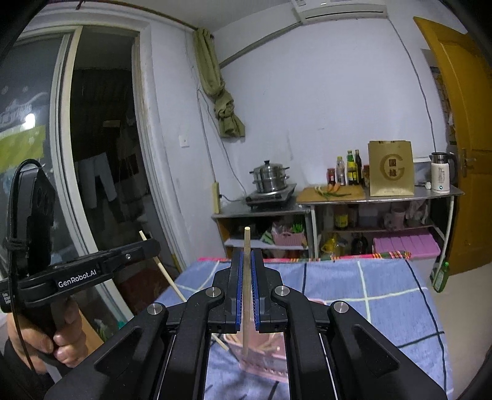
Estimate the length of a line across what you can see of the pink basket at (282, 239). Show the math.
Physical span ≈ 21.5 cm
Edges: (273, 239), (304, 238)
Span in pixels = √((304 − 273)² + (239 − 238)²) = 31 px
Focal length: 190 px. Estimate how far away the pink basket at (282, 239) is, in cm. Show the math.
Distance = focal length × physical span / span in pixels = 190 × 21.5 / 31 = 131.8 cm
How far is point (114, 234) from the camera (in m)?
2.58
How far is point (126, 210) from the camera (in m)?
2.83
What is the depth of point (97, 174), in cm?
202.2
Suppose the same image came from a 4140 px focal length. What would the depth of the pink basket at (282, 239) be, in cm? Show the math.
Distance = focal length × physical span / span in pixels = 4140 × 21.5 / 31 = 2871.3 cm
